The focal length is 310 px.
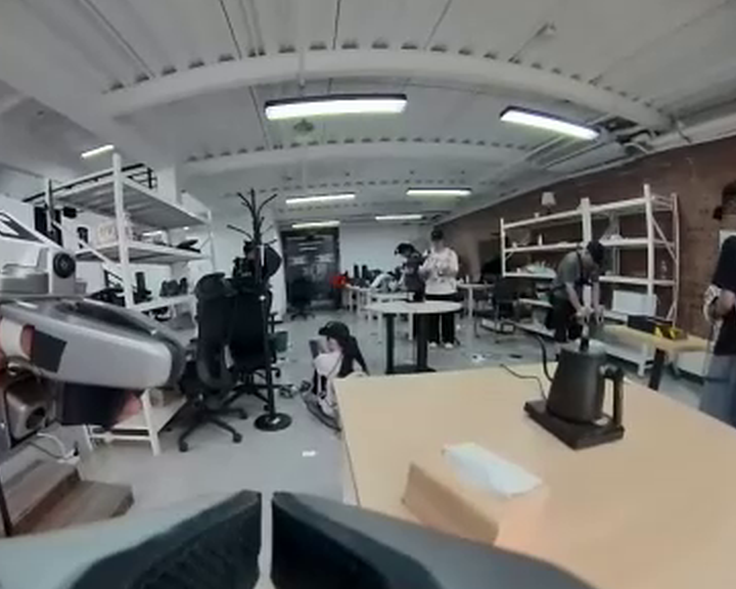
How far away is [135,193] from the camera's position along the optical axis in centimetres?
174.2

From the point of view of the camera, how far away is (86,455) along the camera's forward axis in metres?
1.295

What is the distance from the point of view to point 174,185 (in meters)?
3.161

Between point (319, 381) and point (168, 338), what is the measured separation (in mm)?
2319

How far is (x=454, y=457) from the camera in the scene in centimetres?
42.2

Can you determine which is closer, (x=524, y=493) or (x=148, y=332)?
(x=148, y=332)

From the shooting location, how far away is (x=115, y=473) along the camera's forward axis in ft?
3.985

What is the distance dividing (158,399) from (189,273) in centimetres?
192.8

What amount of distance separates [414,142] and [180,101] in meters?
3.042

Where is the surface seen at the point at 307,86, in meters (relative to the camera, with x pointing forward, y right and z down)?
(2.624, -0.440, -1.939)

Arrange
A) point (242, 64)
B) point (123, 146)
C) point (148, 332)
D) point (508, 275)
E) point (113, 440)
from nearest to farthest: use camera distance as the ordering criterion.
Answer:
1. point (148, 332)
2. point (113, 440)
3. point (242, 64)
4. point (123, 146)
5. point (508, 275)

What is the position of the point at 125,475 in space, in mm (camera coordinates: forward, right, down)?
(1224, -1367, 1068)

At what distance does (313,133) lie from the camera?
12.094 feet

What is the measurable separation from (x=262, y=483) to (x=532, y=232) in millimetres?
5588

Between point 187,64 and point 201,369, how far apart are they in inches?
92.87

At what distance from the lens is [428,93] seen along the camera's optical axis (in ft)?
10.030

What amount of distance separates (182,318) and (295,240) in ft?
8.428

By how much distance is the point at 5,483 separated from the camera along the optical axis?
2.092 feet

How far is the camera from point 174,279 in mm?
3164

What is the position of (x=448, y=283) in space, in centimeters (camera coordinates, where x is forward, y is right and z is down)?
(428.1, 107.7, -15.7)

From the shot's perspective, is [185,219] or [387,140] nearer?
[185,219]

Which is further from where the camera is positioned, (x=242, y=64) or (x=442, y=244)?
(x=442, y=244)

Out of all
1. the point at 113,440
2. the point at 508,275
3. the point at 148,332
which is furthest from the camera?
the point at 508,275
